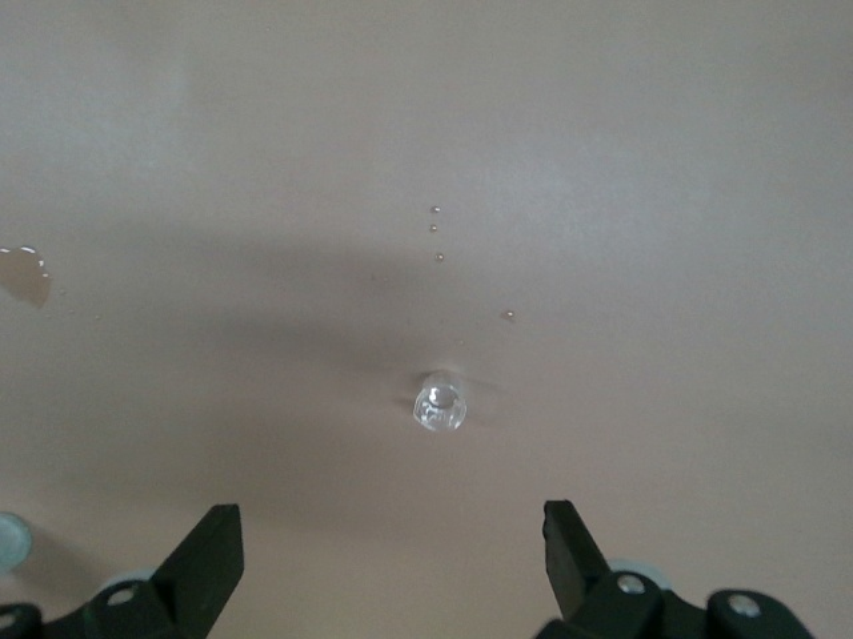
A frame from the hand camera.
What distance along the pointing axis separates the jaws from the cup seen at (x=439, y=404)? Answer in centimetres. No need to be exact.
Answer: 40
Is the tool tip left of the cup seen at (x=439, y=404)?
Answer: Yes.
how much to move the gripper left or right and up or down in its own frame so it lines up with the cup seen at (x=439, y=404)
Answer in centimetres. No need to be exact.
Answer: right 2; down 8
